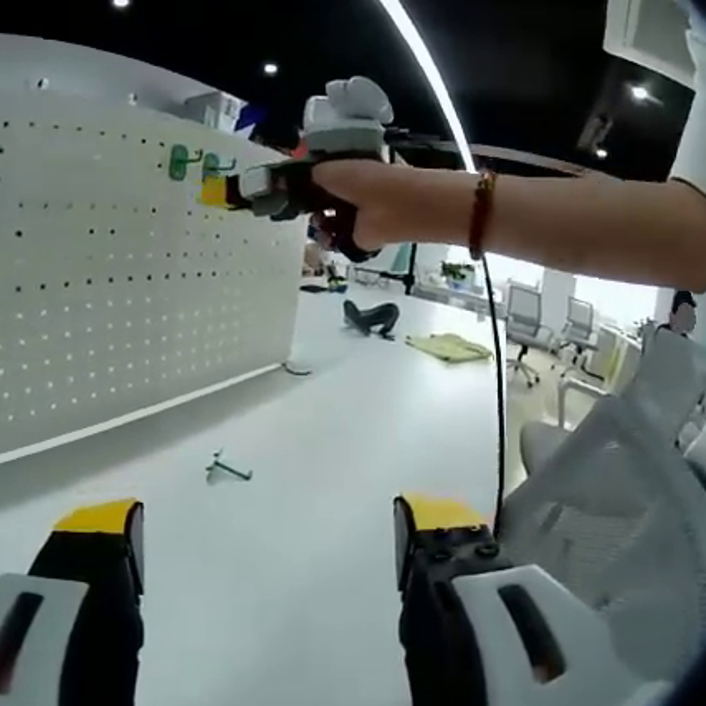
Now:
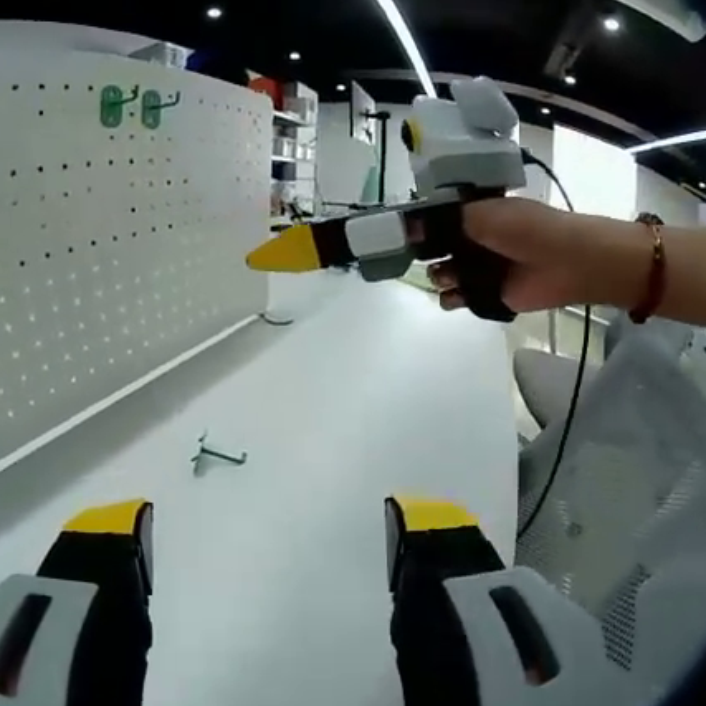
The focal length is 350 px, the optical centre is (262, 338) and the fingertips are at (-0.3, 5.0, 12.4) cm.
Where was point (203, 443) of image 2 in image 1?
[218, 458]
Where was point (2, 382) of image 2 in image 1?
[30, 383]
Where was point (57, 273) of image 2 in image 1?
[96, 299]
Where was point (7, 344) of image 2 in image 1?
[41, 351]
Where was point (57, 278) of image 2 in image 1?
[95, 303]
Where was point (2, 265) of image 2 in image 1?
[48, 282]
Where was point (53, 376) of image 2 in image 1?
[77, 388]
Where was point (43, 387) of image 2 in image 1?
[66, 396]
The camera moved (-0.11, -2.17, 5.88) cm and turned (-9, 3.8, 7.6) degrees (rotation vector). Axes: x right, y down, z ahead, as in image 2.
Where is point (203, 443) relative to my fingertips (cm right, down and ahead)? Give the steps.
Match in image 1: (218, 458)
Lens distortion: small
With the camera's turn undone = (218, 458) rotated by (9, -3.8, -7.6) degrees = (209, 406)
Disparity in y = 406 - 443 = -37 px
Pixels from centre = 406 - 338 = 68 px
Depth = (focal length * move down - pixels from centre * move ahead) / disparity = (350 * (-2.17) - 68 * 5.88) / (-37) = (-759.5 - 399.84) / (-37) = -1159.34 / (-37) = 31.3 cm
Right of the camera: about -5.5 cm
Down from the camera: about 9.8 cm
From the fingertips = (right, down, depth) - fingertips = (-5.5, 9.8, 31.3) - (-0.3, 5.0, 12.4) = (-5.2, 4.8, 18.9) cm
If I closed now, would that point be between the fingertips? no
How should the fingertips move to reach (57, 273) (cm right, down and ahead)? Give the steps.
Match in image 1: (96, 299)
Lens distortion: too large to triangulate
Estimated depth: about 27.6 cm
Right of the camera: about -18.7 cm
Down from the camera: about -5.9 cm
From the fingertips = (right, down, depth) - fingertips = (-18.7, -5.9, 27.6) - (-0.3, 5.0, 12.4) = (-18.4, -10.9, 15.2) cm
If I closed now, would that point be between the fingertips? no
